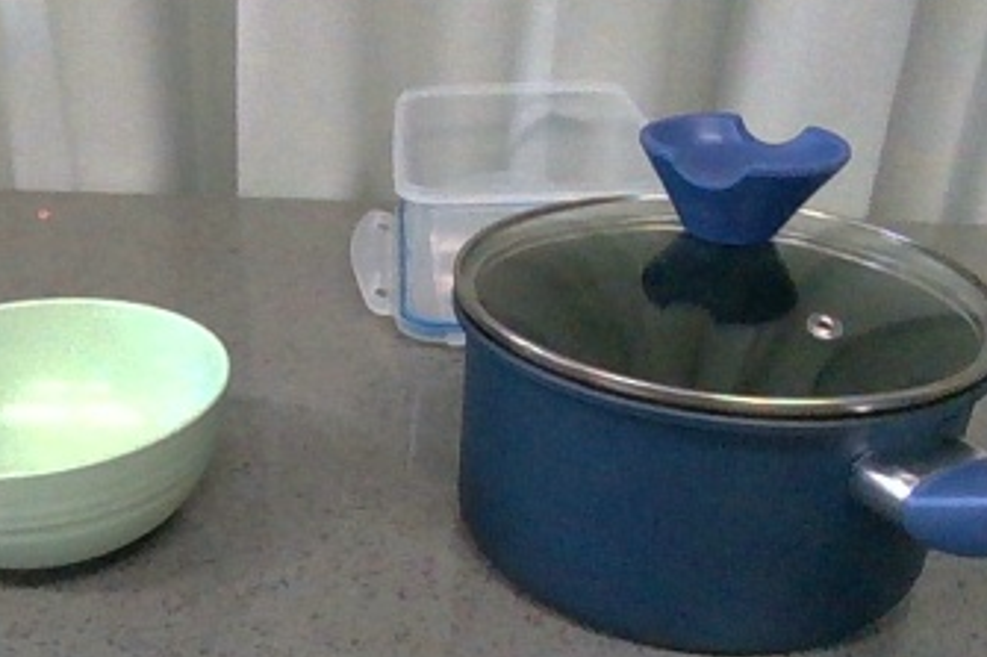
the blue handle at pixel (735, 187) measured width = 1.9 in
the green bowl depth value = 17.3 in
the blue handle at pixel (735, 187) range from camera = 13.3 in
